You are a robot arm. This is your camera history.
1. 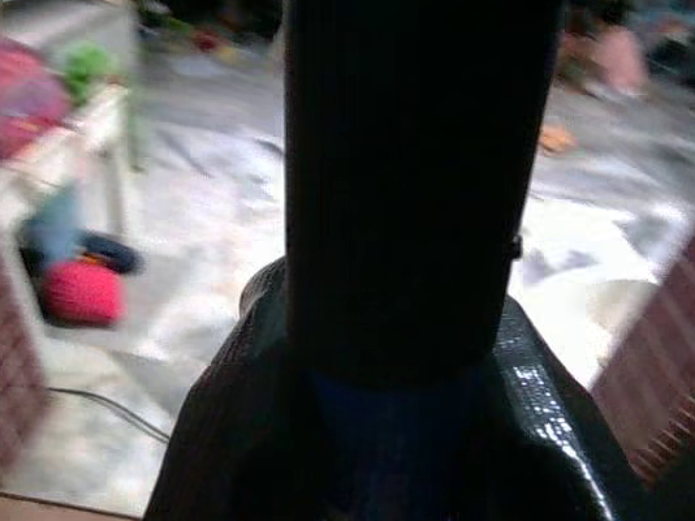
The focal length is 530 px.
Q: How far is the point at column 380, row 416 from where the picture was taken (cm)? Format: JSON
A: {"result_cm": 6.0}
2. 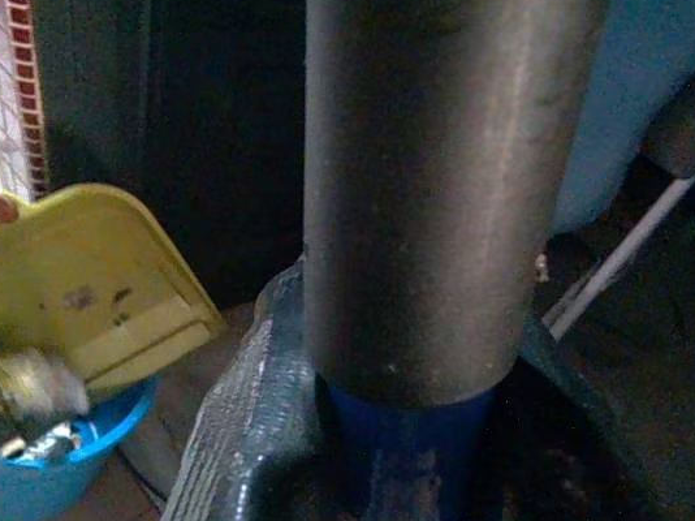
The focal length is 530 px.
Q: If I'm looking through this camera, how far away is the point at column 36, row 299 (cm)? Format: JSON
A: {"result_cm": 62.5}
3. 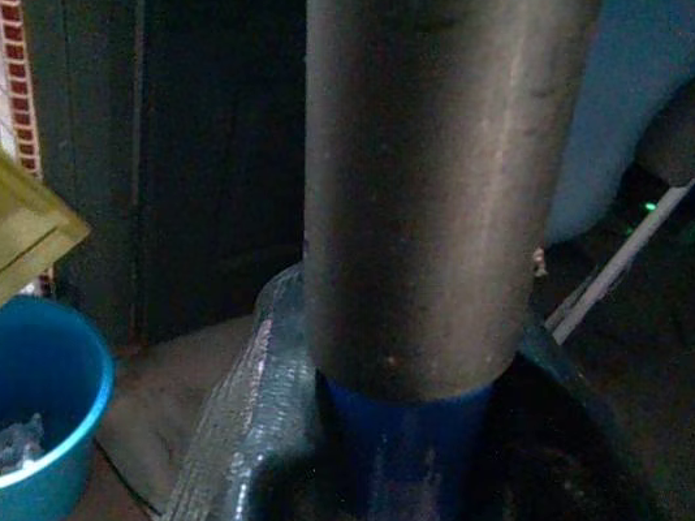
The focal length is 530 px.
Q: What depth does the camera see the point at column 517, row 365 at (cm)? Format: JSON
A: {"result_cm": 6.4}
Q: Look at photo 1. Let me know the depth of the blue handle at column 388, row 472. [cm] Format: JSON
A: {"result_cm": 6.5}
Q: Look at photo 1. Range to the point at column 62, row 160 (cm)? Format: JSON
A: {"result_cm": 87.7}
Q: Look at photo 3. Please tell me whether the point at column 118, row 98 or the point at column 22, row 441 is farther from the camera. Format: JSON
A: {"result": "point at column 22, row 441"}
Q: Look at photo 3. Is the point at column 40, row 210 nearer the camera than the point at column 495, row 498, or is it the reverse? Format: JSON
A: {"result": "point at column 495, row 498"}
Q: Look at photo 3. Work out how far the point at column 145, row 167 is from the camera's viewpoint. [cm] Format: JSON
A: {"result_cm": 73.7}
